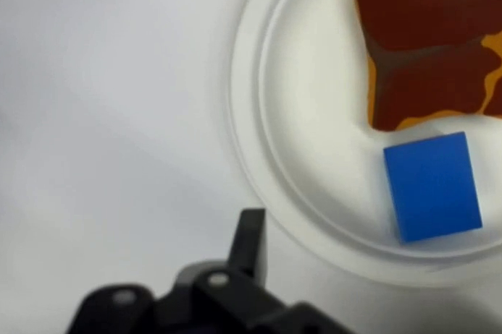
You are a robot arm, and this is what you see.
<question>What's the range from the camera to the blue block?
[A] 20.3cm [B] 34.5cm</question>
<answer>[A] 20.3cm</answer>
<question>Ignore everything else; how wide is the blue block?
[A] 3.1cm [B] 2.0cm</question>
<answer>[A] 3.1cm</answer>
